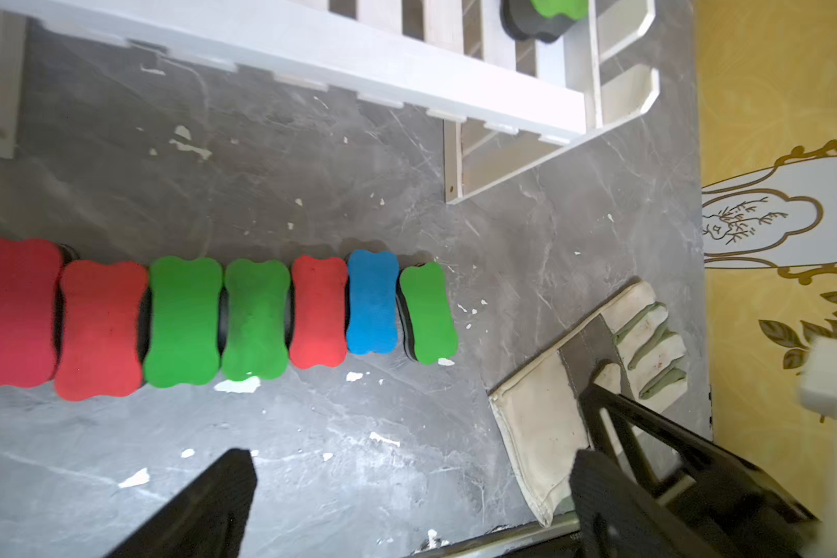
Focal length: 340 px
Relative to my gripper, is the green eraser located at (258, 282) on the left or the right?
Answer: left
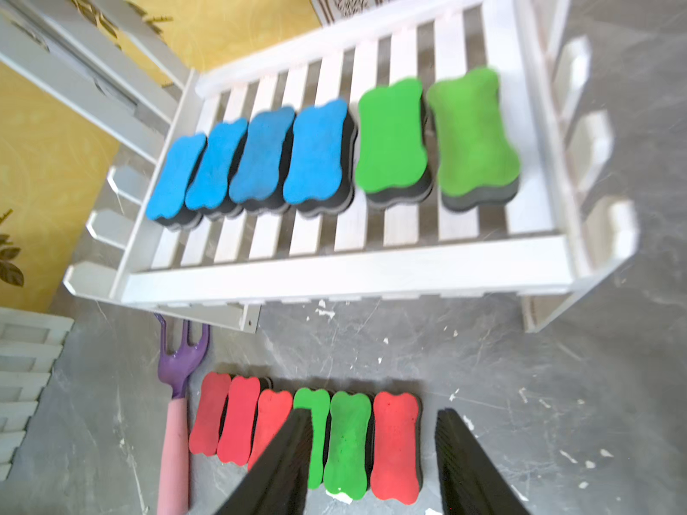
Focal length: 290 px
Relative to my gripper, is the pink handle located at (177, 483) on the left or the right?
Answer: left
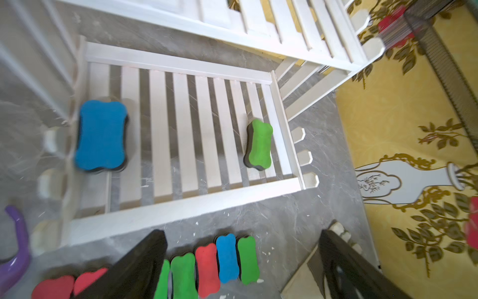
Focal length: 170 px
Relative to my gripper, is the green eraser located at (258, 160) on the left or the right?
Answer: right
